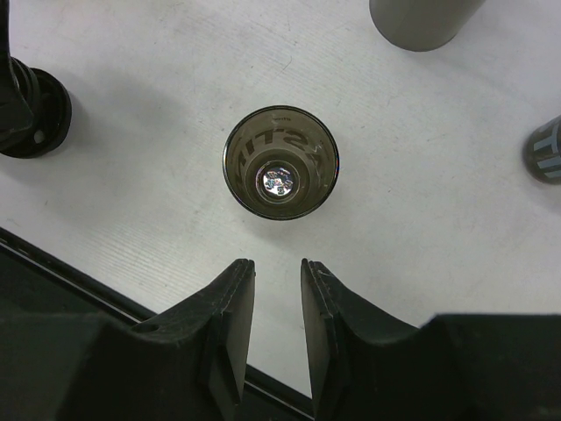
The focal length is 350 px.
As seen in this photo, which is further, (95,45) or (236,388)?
(95,45)

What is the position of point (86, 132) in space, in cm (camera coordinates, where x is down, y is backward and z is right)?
(-7.9, -35.3, -19.9)

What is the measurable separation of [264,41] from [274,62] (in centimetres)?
2.6

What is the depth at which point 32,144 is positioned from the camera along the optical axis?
316 millimetres

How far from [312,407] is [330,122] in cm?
28.8

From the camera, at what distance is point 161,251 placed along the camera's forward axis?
345 millimetres

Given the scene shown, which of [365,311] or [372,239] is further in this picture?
[372,239]

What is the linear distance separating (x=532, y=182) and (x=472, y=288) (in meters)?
0.130

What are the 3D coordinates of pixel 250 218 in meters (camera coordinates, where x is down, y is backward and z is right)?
(0.010, -0.350, -0.029)

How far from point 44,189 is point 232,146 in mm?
221

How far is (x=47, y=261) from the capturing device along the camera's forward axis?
343 millimetres

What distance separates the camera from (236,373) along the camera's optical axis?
93 millimetres

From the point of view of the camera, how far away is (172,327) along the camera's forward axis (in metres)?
0.072

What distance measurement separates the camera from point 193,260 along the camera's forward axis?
0.345 m

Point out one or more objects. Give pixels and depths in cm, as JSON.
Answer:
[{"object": "grey cylindrical straw holder", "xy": [425, 22], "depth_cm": 32.3}, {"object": "small dark takeout cup", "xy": [280, 163], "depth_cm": 35.2}]

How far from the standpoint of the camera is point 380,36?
370mm

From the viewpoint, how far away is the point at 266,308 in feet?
1.125

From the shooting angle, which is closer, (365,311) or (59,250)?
(365,311)
